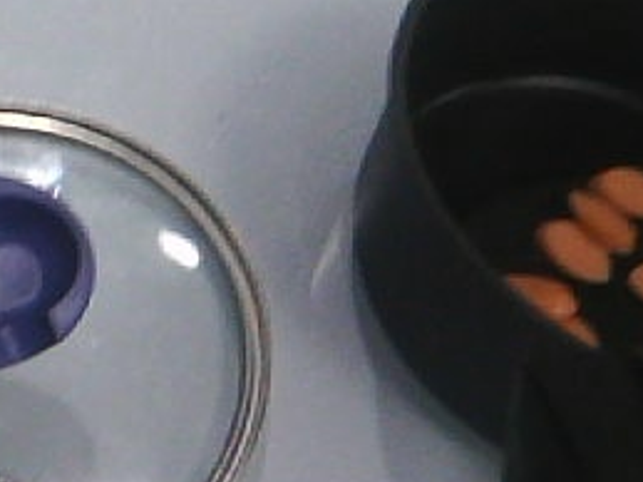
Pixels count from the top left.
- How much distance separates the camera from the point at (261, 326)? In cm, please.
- 38.5 cm.
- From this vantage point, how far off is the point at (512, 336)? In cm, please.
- 32.4 cm.
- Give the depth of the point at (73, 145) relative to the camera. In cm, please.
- 40.6 cm.
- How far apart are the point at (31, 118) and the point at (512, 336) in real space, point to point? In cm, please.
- 18.0 cm.
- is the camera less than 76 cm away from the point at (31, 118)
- Yes.
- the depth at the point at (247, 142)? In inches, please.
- 16.5 in.
